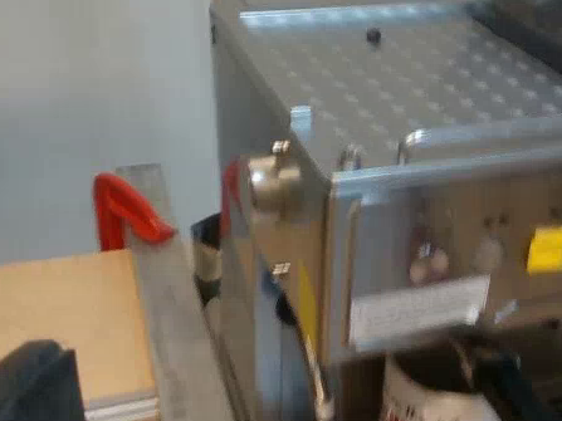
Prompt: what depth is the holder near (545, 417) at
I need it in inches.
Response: I'd estimate 14.0 inches.

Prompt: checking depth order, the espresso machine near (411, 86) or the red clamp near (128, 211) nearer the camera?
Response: It's the espresso machine.

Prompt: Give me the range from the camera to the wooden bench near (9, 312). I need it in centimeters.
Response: Close to 71.9 centimeters.

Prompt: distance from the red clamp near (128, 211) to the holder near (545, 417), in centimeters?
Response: Around 48.8 centimeters, point to point.

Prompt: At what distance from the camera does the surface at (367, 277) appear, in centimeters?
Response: The depth is 32.6 centimeters.

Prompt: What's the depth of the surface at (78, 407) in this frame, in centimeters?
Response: It's 12.0 centimeters away.

